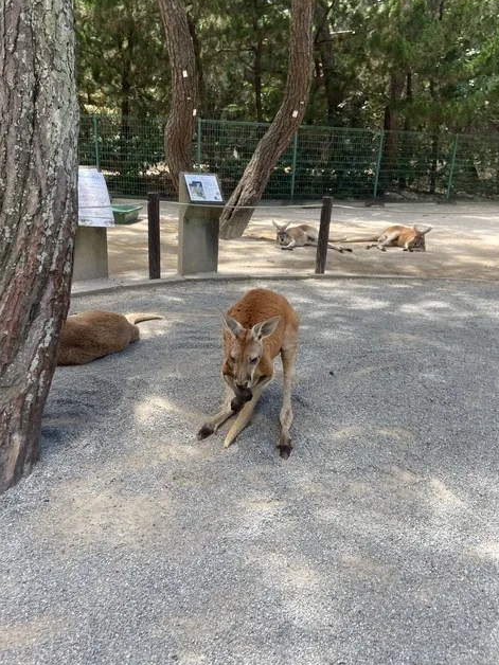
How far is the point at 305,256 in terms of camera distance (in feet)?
31.1

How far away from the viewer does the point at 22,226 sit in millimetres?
2770

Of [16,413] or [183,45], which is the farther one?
[183,45]

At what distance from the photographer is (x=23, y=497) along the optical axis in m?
2.89

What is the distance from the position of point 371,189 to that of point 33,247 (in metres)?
16.0

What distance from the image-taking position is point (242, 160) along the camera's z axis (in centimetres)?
1567

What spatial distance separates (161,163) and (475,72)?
355 inches

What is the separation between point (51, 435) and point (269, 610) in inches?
70.2

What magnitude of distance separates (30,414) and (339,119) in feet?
55.1

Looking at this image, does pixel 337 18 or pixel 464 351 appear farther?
pixel 337 18

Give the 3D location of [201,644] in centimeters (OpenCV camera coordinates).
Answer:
(-17, 114, 212)

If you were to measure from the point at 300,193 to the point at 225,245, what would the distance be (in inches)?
288

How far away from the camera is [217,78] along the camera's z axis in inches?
671

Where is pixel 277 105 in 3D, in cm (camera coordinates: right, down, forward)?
(82, -675, 1709)

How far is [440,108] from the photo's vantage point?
16284mm

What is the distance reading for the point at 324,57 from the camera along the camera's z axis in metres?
16.5

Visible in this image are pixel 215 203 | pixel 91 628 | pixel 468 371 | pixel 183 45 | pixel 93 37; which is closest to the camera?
pixel 91 628

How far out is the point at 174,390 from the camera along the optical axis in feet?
13.5

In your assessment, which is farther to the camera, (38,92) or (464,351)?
(464,351)

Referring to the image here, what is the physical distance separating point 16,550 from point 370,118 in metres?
18.1

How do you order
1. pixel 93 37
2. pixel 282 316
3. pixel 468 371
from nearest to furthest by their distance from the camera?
pixel 282 316, pixel 468 371, pixel 93 37

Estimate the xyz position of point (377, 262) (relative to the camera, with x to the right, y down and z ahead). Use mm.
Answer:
(2044, -1124, 9216)

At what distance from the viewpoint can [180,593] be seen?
2353mm
